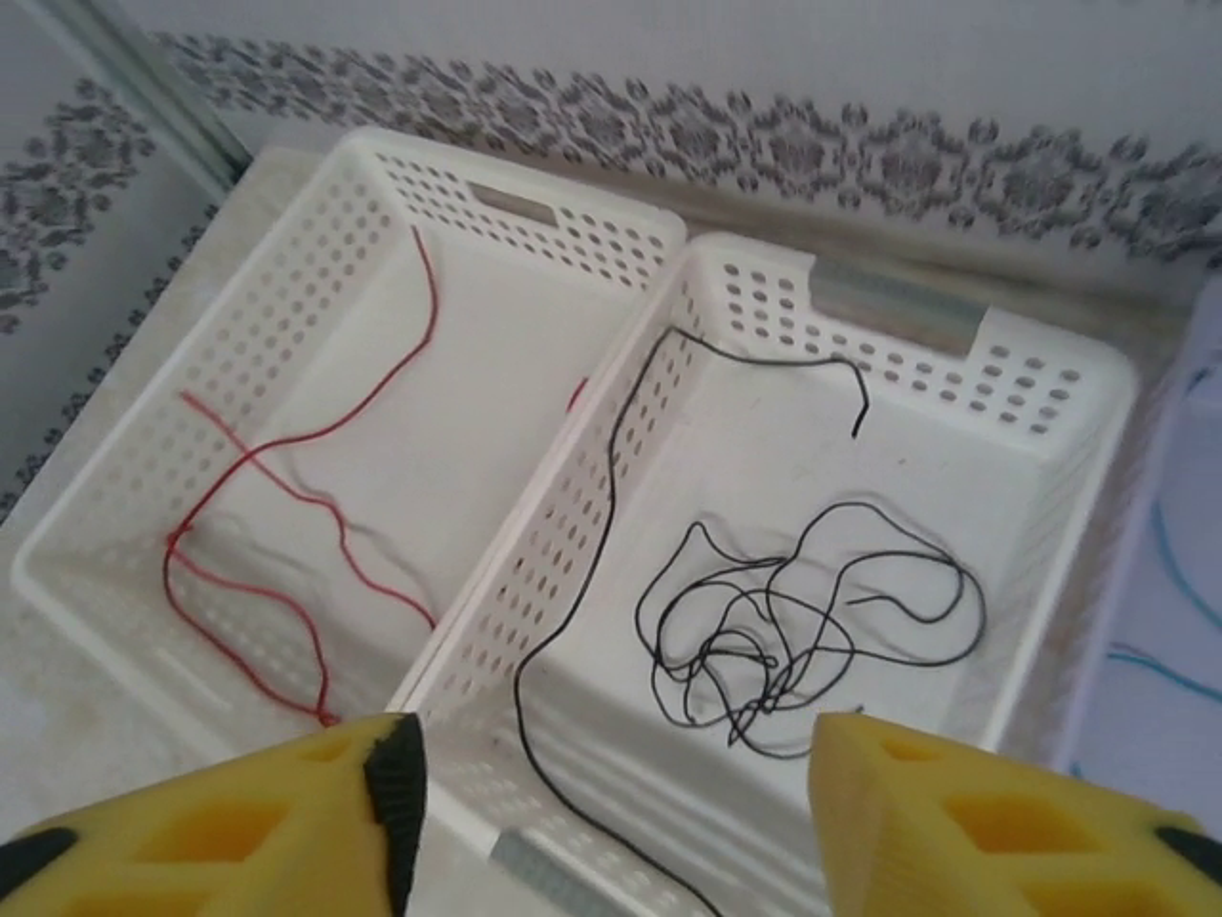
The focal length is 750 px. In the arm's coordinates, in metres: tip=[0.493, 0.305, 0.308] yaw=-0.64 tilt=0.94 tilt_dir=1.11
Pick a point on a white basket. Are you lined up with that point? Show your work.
White basket: at (545, 262)
Going straight down, the gripper lands at: (766, 815)
Offset right in the image: about -0.107 m
Offset up in the image: about 0.327 m
Image right, in the arm's axes = (cos(yaw), sin(yaw)) = (cos(-0.64), sin(-0.64)) = (0.802, -0.597)
Image up, in the arm's axes = (-sin(yaw), cos(yaw)) = (0.597, 0.802)
Move = offset right * image right + offset up * image up = -0.107 * (0.802, -0.597) + 0.327 * (0.597, 0.802) = (0.109, 0.326) m
Goal = tip + move = (0.493, 0.305) + (0.109, 0.326) = (0.602, 0.631) m
Distance to move = sqrt(0.109^2 + 0.326^2) = 0.344 m
Lined up (within 0.02 m)? 0.344 >= 0.02, so no
